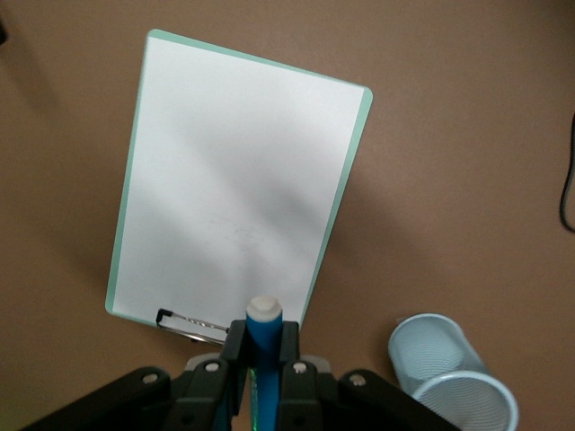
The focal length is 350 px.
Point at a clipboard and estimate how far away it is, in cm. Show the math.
Location: (244, 143)
Opposite edges: (191, 316), (262, 58)
Size in pixels = sqrt((262 - 191)^2 + (316 - 58)^2) = 268 px
Physical size ≈ 28.2 cm
Distance = focal length * physical size / size in pixels = 350 * 28.2 / 268 = 36.8 cm
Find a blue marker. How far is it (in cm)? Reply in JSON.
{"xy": [264, 309], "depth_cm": 15.3}
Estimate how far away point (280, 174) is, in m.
0.348
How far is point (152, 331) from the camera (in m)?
0.403
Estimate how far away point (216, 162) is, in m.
0.350
